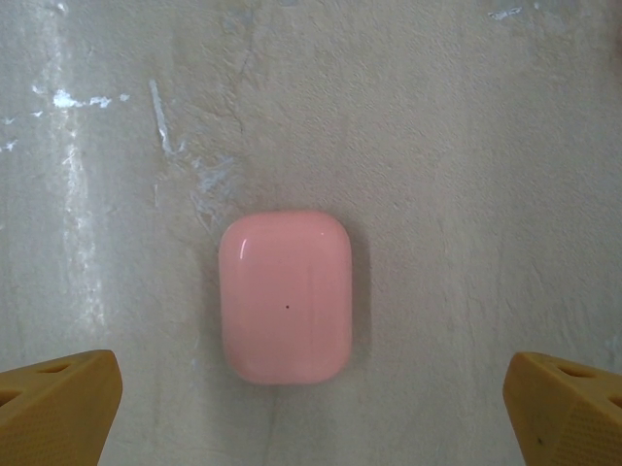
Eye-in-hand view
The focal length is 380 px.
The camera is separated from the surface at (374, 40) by 137 mm.
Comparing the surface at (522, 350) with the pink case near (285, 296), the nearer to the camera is the pink case near (285, 296).
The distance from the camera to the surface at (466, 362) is 153 mm.
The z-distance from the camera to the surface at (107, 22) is 130 mm.
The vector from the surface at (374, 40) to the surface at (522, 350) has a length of 134 mm.
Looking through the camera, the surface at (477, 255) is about 148 mm away.
